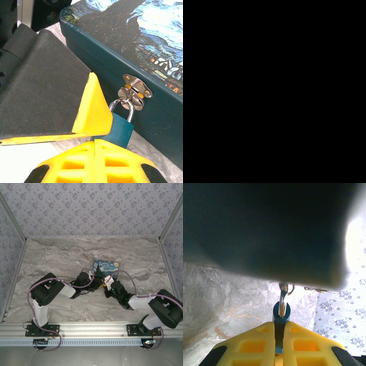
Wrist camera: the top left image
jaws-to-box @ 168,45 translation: 2.0 inches right; 2.2 inches up; 1.5 inches forward
